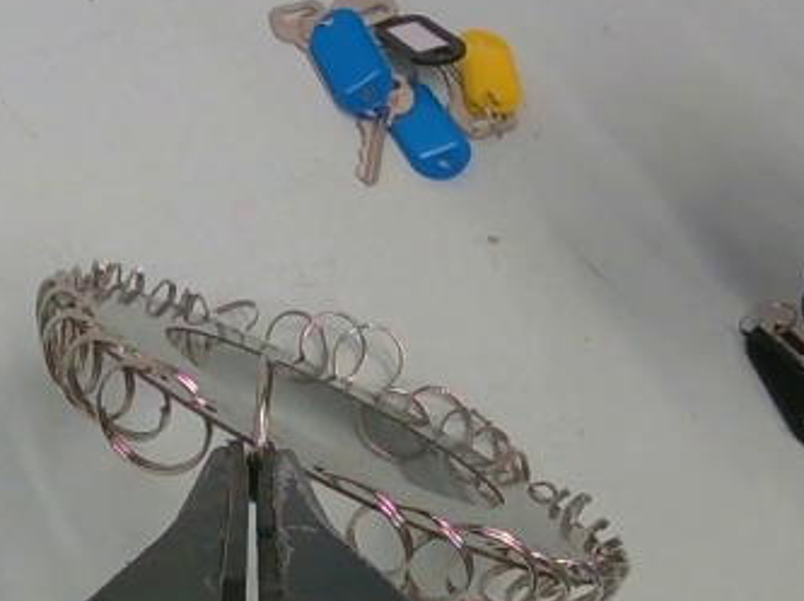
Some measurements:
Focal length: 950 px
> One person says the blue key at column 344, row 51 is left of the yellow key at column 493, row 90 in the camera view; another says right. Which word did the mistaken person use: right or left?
right
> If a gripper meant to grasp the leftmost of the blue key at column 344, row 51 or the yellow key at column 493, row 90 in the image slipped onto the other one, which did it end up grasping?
the yellow key
